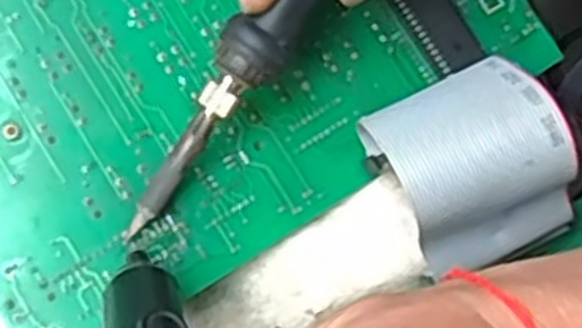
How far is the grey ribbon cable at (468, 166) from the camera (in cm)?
30.4
